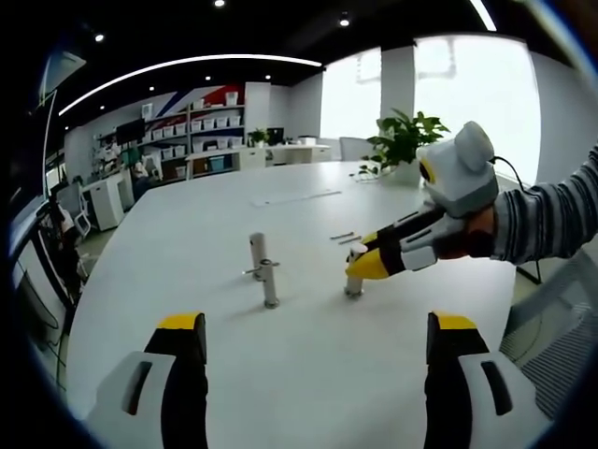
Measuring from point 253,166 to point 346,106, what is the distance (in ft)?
7.635

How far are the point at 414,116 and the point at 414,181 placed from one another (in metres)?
2.094

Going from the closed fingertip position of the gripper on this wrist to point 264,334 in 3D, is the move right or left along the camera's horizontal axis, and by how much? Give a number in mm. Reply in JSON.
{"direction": "left", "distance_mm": 53}

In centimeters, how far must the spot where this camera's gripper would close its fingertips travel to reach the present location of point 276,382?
8.7

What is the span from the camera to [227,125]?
14.307 feet

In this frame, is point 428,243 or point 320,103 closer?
point 428,243

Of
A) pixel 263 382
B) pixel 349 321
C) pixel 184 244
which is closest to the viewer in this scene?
pixel 263 382

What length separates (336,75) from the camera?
337.2 centimetres

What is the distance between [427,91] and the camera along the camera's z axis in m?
1.870

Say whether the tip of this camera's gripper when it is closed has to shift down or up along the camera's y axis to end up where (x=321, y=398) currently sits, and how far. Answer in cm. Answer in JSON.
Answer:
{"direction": "down", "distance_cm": 8.5}

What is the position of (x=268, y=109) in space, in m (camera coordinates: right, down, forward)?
(-1.250, -3.429, 4.860)

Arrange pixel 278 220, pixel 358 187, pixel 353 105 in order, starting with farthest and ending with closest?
pixel 353 105, pixel 358 187, pixel 278 220

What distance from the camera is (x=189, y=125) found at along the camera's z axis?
376.1cm

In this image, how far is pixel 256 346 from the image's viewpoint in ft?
0.552

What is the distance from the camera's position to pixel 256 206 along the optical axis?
1.691 feet

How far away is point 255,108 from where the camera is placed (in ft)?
15.317

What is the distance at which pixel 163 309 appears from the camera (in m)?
0.188

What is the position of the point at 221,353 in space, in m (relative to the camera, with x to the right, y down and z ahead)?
(-0.090, 0.124, 0.155)

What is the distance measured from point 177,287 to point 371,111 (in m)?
3.705

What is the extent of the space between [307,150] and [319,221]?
10.672 feet

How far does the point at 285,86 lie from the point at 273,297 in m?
6.443

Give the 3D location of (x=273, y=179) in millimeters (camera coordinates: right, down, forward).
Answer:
(-163, -211, 807)

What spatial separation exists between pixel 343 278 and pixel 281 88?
6347 mm

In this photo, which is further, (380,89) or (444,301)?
(380,89)

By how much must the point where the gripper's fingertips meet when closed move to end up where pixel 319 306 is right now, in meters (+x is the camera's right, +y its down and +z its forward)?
(0.005, 0.033, 0.107)

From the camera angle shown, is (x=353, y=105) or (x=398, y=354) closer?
(x=398, y=354)

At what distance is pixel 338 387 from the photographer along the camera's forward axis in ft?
0.432
